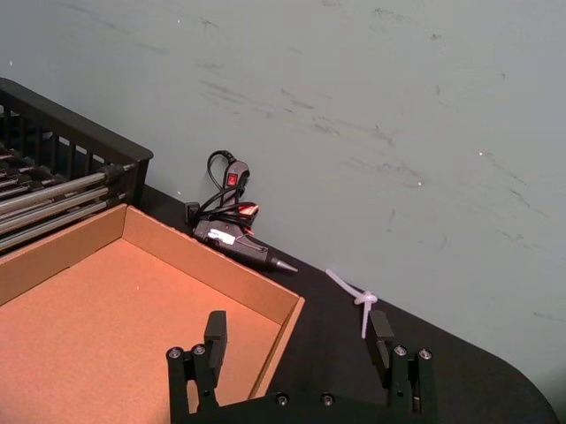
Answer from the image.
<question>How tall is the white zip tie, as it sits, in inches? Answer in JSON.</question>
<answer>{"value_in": 0.8}</answer>
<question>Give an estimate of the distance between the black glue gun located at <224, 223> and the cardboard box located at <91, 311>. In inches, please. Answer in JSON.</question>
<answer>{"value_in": 6.3}</answer>
